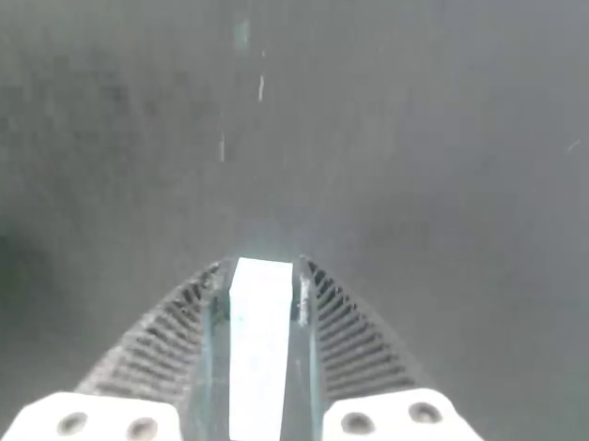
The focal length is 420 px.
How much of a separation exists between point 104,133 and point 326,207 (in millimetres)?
130

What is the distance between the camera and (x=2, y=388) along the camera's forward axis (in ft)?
0.73

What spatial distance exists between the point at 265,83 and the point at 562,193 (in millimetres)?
215

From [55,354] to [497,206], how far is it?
0.916ft

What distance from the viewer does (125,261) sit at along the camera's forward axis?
23.6 centimetres

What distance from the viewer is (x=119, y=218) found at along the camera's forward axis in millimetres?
235

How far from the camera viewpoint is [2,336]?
0.22 metres

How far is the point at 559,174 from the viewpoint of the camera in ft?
0.95

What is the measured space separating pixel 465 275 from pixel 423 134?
0.10 metres

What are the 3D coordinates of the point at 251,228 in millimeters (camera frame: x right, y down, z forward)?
(-25, 5, 250)

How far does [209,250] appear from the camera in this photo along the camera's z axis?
24.5 centimetres

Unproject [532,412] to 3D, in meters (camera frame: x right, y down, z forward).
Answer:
(0.163, 0.132, 0.288)

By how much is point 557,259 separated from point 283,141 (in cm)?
20.6

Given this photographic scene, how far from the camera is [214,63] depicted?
0.24 meters

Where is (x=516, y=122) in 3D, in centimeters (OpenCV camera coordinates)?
(14.7, -6.5, 28.0)

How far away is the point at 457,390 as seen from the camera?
276 mm

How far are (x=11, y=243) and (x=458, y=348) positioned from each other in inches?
10.63

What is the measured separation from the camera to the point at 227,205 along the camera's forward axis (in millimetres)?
246
